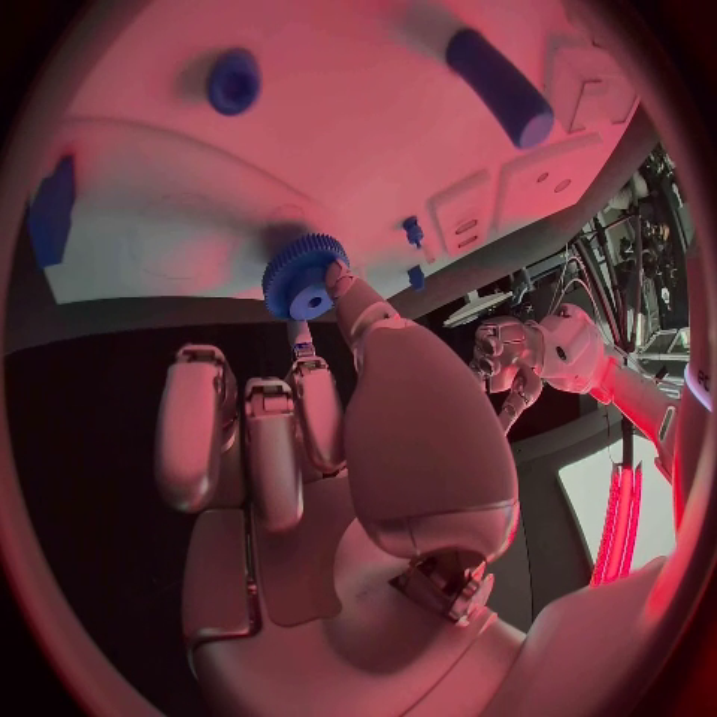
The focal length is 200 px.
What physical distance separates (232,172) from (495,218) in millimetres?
237

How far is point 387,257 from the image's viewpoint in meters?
0.200

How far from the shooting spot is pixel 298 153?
6.9 cm

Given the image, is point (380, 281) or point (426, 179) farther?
point (380, 281)

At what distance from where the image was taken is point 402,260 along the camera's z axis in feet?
0.712

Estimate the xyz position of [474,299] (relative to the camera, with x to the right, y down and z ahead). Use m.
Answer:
(0.914, -0.360, 1.333)

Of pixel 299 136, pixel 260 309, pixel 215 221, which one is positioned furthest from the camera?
pixel 260 309

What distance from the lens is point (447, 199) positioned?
0.129m

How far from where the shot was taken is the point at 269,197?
87 mm

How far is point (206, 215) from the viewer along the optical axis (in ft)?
0.253

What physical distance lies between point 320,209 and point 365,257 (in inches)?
3.23

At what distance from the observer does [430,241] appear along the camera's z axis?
0.191m

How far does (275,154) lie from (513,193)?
197 mm

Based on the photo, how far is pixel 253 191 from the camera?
0.261 ft

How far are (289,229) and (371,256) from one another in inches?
3.65

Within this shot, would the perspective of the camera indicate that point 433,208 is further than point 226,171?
Yes

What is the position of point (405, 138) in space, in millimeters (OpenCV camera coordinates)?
(26, -87, 74)

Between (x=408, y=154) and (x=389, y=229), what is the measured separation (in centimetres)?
6.9

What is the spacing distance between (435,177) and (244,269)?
0.144 m

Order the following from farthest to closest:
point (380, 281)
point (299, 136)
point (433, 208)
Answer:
point (380, 281) → point (433, 208) → point (299, 136)

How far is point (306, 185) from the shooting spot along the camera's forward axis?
0.089m

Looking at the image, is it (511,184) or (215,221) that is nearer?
(215,221)

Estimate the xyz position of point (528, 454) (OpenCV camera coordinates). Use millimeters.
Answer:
(2132, 933, 1797)
